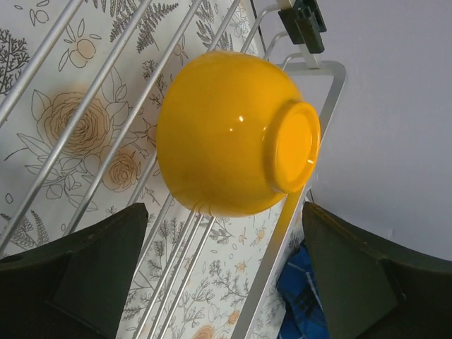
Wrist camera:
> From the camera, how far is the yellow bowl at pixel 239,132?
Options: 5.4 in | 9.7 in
5.4 in
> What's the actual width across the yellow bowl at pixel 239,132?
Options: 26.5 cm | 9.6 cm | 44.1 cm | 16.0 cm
9.6 cm
